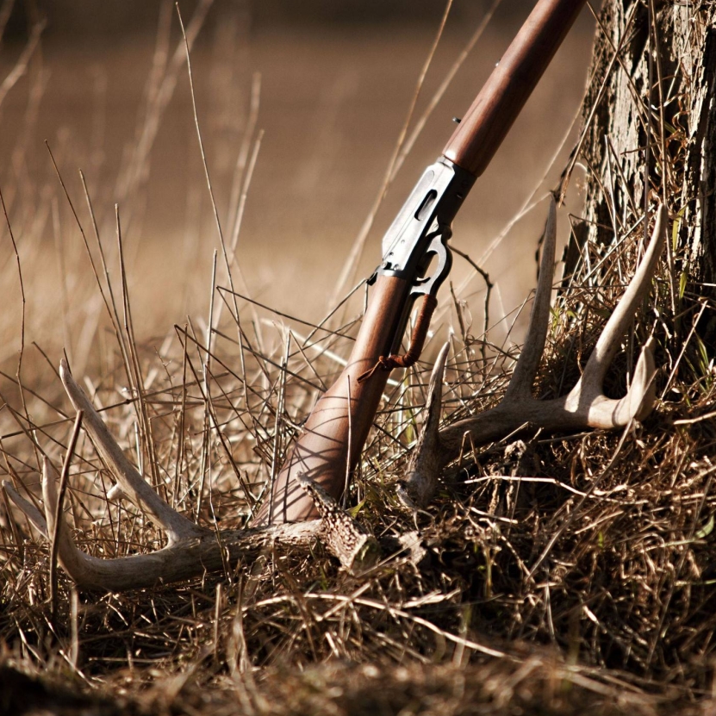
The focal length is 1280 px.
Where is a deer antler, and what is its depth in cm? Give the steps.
Position in the image: (177, 527)
Edge pixels: (7, 493), (372, 557)
Size in pixels = √((372 − 7)² + (557 − 493)²) = 371 px
True size ≈ 38.1 cm
Distance = focal length × true size / size in pixels = 1280 × 38.1 / 371 = 131.5 cm
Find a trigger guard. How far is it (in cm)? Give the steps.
Position in the image: (440, 266)
Edge pixels: (426, 295), (446, 233)
Size in pixels = √((446 − 426)² + (295 − 233)²) = 65 px
True size ≈ 7.2 cm
Distance = focal length × true size / size in pixels = 1280 × 7.2 / 65 = 141.8 cm
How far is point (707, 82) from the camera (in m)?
1.388
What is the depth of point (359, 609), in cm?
125.7
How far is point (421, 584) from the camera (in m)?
1.255
